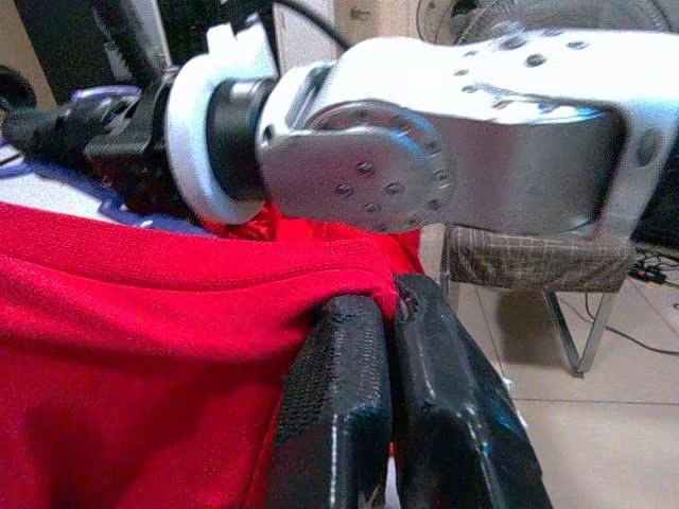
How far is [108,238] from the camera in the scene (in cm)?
9.4

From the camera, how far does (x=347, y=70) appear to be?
0.131 metres

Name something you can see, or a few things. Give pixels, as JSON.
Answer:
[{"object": "red cloth", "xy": [150, 362]}]

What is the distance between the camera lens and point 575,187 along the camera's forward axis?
12.3 cm

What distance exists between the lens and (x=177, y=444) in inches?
4.49

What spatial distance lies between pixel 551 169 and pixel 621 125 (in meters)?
0.019

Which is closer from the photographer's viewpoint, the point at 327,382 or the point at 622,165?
the point at 327,382

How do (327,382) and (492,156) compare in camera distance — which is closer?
(327,382)

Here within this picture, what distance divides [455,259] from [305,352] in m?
0.956

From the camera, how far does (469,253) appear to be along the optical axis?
3.188 ft

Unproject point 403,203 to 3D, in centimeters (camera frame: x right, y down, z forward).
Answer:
(1.9, -1.7, 14.1)

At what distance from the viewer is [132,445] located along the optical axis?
0.116 meters

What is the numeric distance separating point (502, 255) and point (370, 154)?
0.891 meters

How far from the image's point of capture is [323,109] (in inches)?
4.96

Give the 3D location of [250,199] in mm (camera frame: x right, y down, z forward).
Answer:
(-36, -21, 165)

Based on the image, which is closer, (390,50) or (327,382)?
(327,382)

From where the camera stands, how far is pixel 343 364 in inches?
2.51

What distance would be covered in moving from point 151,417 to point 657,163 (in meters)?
0.148
